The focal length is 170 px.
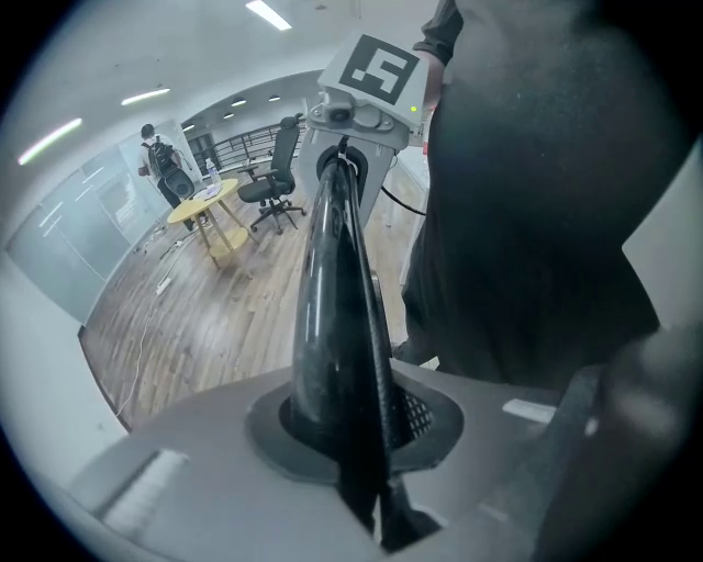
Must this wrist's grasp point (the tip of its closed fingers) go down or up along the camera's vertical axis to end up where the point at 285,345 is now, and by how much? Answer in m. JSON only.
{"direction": "down", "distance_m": 0.373}

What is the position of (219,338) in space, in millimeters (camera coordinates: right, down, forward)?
(-937, 442, 969)

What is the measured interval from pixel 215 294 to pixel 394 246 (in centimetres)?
164.2

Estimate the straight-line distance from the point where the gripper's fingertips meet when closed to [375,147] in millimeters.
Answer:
180

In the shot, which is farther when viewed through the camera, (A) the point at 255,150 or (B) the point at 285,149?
(A) the point at 255,150

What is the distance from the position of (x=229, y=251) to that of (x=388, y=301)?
1.264 meters

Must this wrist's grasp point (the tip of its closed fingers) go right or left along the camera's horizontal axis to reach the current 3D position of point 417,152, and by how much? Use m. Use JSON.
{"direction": "right", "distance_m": 0.451}

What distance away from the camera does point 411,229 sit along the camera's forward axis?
1586 millimetres

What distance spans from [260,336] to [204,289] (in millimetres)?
837

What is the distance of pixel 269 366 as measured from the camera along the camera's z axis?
0.873 m

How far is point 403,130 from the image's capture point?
4.84 inches

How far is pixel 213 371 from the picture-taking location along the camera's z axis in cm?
82.4

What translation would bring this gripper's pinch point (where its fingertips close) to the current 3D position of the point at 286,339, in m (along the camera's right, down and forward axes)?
(-0.412, 0.345, 0.868)

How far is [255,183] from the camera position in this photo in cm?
150.0

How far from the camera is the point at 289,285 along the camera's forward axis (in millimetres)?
1236

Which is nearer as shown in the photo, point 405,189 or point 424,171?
point 424,171

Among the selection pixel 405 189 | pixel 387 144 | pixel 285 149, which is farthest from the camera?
pixel 405 189

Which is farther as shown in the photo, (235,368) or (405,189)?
(405,189)

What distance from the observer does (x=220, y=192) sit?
85.7cm

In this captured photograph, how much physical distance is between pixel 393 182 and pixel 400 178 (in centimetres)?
143.5

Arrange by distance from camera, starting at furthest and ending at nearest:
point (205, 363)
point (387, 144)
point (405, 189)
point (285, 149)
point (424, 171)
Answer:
point (405, 189) → point (285, 149) → point (205, 363) → point (424, 171) → point (387, 144)

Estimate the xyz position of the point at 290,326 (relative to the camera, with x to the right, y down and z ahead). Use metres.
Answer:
(-0.390, 0.326, 1.032)

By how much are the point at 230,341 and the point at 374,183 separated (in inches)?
50.84

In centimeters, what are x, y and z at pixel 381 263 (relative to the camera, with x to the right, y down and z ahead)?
(25.9, -10.8, 132.8)

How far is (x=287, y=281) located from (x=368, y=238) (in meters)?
0.822

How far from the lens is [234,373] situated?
82.9 cm

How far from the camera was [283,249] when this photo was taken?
149.7cm
